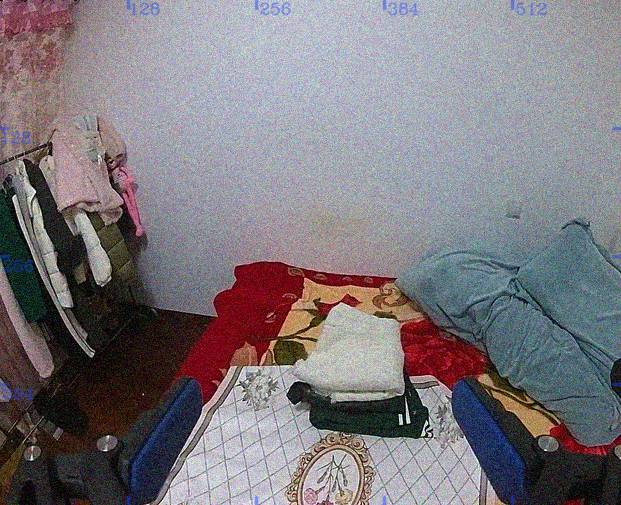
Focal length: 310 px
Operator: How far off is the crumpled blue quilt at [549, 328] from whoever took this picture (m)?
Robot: roughly 0.741 metres
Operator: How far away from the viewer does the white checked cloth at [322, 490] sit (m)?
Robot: roughly 0.554 metres
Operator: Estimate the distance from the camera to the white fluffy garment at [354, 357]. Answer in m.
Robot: roughly 0.742 metres
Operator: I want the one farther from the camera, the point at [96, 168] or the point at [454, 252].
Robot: the point at [96, 168]
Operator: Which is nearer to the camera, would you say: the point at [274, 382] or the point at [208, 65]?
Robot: the point at [274, 382]
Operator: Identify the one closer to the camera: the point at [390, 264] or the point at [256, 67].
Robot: the point at [256, 67]
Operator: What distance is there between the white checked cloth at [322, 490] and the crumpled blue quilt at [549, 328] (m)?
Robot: roughly 0.830 metres
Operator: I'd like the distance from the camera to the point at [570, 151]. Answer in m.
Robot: roughly 0.941 metres
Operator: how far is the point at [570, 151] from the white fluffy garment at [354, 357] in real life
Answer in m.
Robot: roughly 1.288 metres
